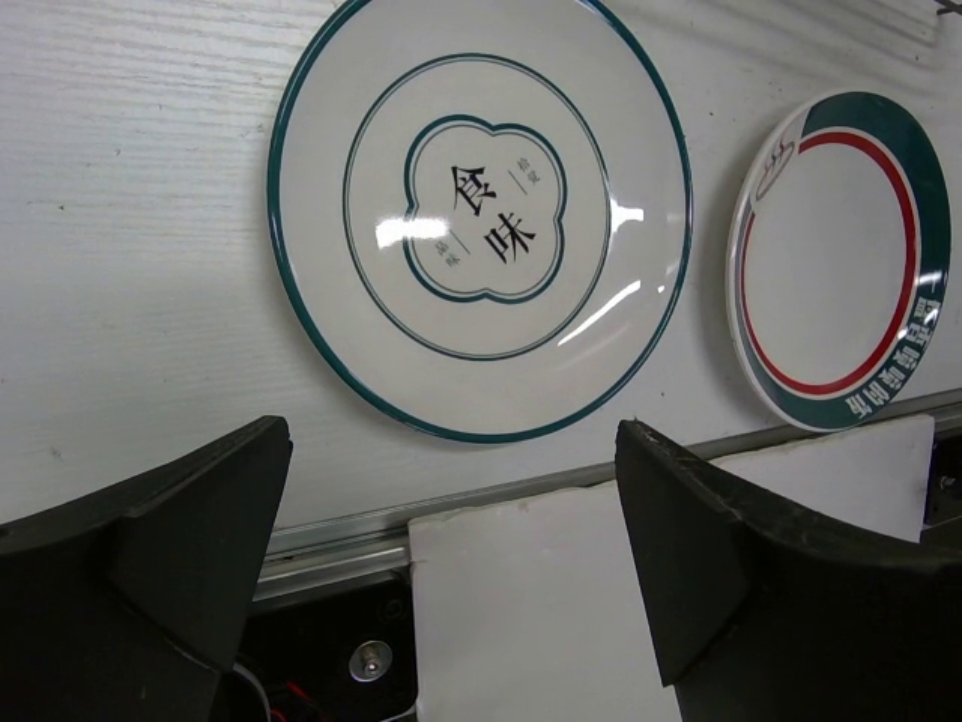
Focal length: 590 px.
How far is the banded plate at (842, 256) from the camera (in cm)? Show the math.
True span ≈ 19.7 cm
Edge pixels: (839, 94), (839, 429)
Span in pixels = 429 - 94 = 335 px
Distance = focal length * true span / span in pixels = 590 * 19.7 / 335 = 34.7 cm
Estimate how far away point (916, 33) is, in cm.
37.5
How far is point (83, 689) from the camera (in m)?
0.074
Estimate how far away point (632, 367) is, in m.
0.302
